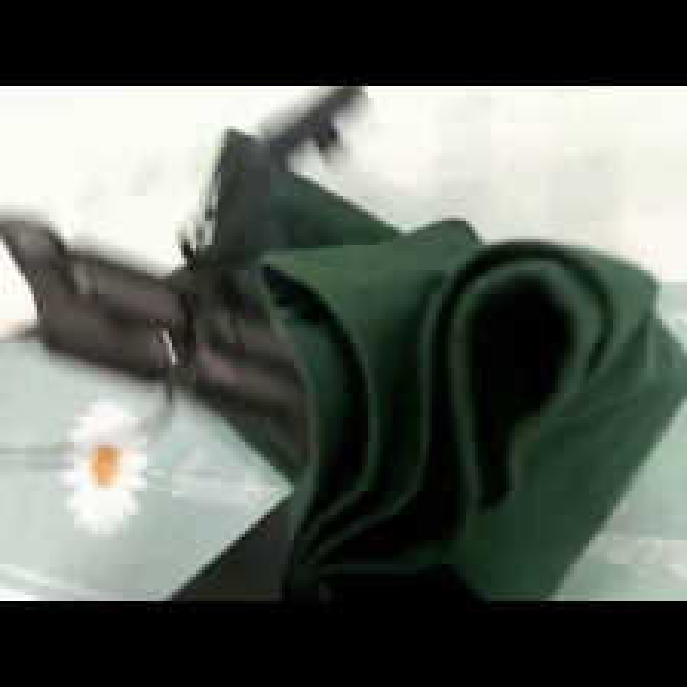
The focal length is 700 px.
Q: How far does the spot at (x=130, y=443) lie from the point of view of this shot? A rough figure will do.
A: Around 62 cm.
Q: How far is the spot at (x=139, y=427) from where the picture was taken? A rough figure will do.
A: Around 61 cm.
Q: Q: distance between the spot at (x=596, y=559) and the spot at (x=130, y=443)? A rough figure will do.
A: Around 39 cm.
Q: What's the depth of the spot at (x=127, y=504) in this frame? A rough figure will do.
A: Around 61 cm.
